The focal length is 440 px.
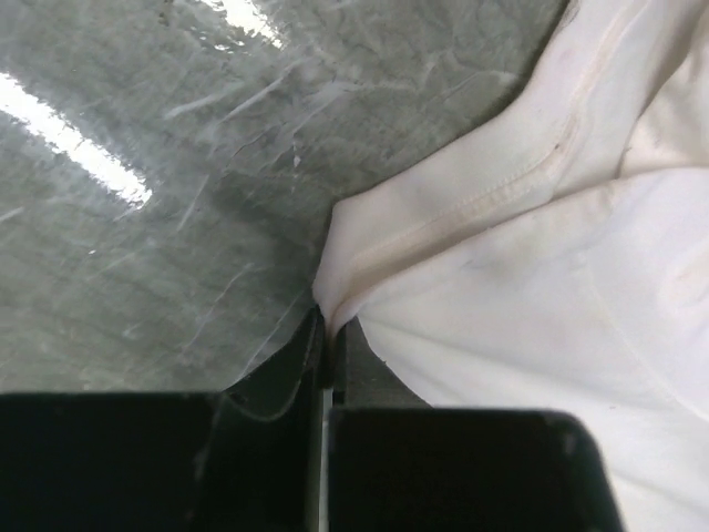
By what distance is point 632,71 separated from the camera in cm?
15.2

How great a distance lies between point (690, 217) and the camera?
0.559 ft

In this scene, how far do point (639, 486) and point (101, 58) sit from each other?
0.997 ft

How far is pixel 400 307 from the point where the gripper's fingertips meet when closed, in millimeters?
26

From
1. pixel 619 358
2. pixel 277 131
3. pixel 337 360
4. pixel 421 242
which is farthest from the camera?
pixel 619 358

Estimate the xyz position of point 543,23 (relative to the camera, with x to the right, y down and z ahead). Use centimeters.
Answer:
(6.3, -8.0, 14.1)

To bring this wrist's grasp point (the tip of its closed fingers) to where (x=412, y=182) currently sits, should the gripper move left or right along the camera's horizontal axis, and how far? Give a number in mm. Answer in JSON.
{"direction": "right", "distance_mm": 26}

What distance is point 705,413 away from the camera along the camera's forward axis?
0.699 ft

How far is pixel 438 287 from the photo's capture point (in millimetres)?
160

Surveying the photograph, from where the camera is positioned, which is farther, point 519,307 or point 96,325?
point 519,307

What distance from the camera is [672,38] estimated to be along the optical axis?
0.497 feet

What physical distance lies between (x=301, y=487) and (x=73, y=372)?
11.5 centimetres

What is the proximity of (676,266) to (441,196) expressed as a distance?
0.358 ft

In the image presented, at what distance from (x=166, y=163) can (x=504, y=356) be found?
14.4 centimetres

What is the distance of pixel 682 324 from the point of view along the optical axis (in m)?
0.189

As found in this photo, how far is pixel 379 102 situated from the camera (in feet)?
0.450

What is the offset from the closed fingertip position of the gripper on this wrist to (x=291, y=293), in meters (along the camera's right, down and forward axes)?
(-0.016, -0.009, 0.005)

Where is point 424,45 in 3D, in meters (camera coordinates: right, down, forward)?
(0.022, -0.069, 0.134)

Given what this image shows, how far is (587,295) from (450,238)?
0.067 meters

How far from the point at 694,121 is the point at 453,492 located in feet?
0.616

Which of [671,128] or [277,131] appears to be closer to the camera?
[277,131]

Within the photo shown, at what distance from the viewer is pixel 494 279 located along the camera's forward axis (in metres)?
0.163

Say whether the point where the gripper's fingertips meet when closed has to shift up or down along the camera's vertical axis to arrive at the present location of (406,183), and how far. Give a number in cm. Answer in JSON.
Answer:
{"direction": "up", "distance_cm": 4.7}

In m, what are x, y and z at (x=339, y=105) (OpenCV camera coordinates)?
(-0.004, -0.051, 0.134)

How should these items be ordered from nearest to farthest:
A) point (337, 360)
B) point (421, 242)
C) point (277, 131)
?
point (337, 360) → point (277, 131) → point (421, 242)

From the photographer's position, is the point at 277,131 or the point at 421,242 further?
the point at 421,242

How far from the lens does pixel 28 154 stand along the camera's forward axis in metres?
0.118
